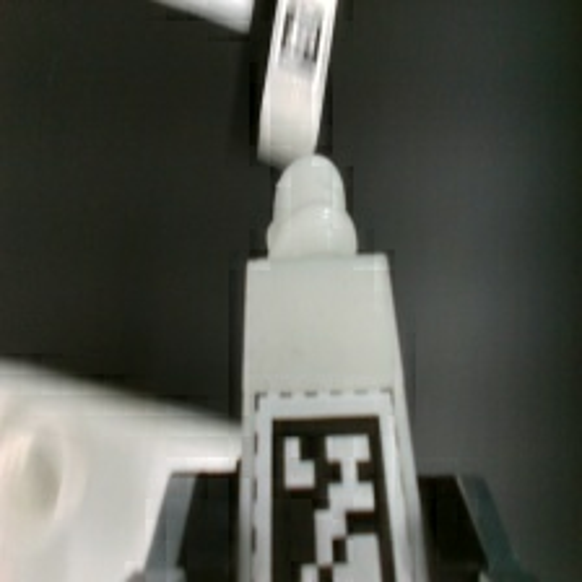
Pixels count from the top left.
The camera is separated from point (x=533, y=463) by 24.2 centimetres.
The straight-line distance between point (x=154, y=32) and point (x=128, y=185) is 5.3 centimetres.
The estimated depth of point (x=513, y=450) from the camera is 24.1 centimetres.
The z-distance from the camera to point (x=154, y=32) is 23.7 centimetres.
Judging by eye, point (x=128, y=185) is 22.6 centimetres from the camera.
The direct distance between point (x=206, y=318) and point (x=533, y=463) works out to 19.6 centimetres.
